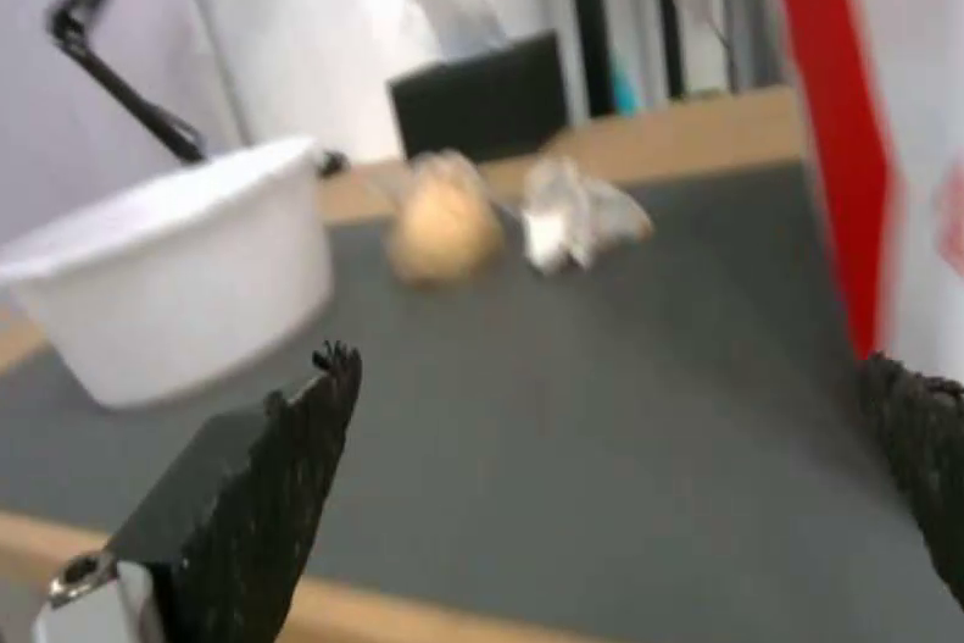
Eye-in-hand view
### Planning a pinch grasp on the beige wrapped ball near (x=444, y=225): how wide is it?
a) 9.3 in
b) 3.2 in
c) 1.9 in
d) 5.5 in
b) 3.2 in

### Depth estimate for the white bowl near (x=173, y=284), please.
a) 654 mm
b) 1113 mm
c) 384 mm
c) 384 mm

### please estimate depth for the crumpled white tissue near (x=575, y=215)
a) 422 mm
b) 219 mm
a) 422 mm

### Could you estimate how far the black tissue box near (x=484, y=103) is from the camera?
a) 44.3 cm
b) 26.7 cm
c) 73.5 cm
c) 73.5 cm

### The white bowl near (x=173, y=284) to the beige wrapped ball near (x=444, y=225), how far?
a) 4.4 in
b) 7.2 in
b) 7.2 in

